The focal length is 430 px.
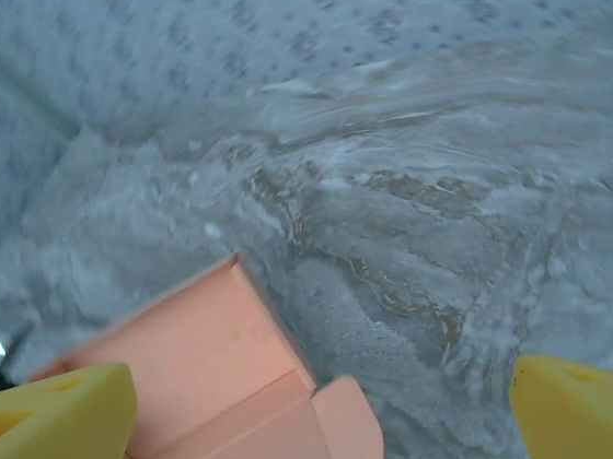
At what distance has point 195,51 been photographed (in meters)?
0.627

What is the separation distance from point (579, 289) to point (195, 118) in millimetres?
561

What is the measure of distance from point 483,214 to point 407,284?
3.55 inches

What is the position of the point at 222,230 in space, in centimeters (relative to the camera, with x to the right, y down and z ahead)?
(-9.7, 0.0, 49.9)

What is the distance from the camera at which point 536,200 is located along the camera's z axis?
0.352 meters

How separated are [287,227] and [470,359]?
0.737ft

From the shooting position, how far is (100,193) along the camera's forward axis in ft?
2.180

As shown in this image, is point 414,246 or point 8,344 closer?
point 8,344

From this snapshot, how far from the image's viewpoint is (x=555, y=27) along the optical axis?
1.462ft

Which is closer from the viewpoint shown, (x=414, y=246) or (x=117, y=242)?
(x=414, y=246)

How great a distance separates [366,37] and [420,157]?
20.9 centimetres

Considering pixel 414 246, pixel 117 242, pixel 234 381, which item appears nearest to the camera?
pixel 234 381

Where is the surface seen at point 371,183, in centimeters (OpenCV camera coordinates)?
(6.7, -4.8, 44.0)

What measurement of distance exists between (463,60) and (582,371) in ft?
1.558

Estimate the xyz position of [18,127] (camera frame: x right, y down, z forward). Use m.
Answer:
(-0.527, -0.188, 0.783)

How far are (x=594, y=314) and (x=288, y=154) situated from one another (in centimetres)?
35.4

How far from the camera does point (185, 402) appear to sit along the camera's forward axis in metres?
0.307

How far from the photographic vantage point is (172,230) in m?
0.539

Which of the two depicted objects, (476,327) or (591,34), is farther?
(591,34)

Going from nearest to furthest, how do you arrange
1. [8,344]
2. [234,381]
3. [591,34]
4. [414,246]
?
1. [8,344]
2. [234,381]
3. [414,246]
4. [591,34]

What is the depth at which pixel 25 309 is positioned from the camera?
1.907 feet

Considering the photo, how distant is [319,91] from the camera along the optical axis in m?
0.567

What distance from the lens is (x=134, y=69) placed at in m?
0.687
